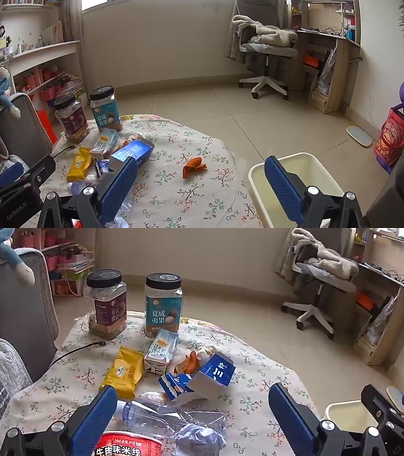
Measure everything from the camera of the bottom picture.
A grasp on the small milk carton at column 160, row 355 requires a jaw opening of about 55mm.
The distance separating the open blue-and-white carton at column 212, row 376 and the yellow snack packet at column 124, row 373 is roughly 182mm.
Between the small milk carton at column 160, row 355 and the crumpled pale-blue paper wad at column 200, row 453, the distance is 243mm.
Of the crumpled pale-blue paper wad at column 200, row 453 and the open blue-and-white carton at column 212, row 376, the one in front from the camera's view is the crumpled pale-blue paper wad.
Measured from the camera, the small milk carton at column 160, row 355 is 404mm away.
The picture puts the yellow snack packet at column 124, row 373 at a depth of 364mm.
